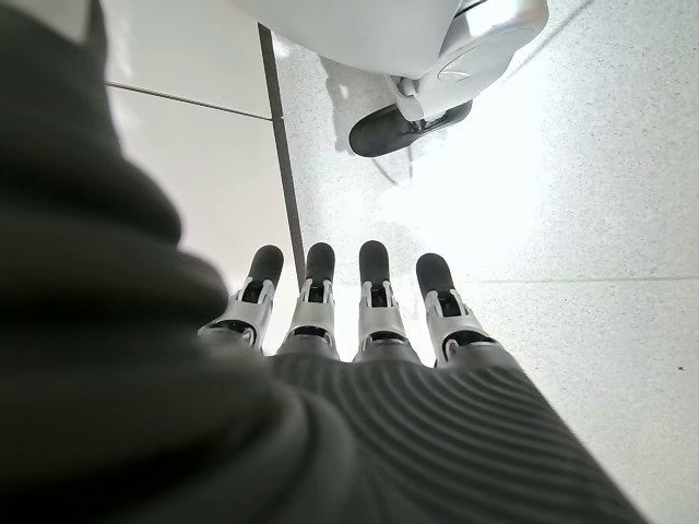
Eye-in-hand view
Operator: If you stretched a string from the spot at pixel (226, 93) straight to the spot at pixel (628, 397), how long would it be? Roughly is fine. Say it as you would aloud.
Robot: Seventy-five centimetres.
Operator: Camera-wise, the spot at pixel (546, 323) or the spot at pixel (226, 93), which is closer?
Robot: The spot at pixel (226, 93).
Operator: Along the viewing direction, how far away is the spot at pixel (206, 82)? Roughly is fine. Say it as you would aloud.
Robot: Thirty-four centimetres.
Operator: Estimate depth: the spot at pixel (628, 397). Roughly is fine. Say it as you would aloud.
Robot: Fifty-two centimetres.
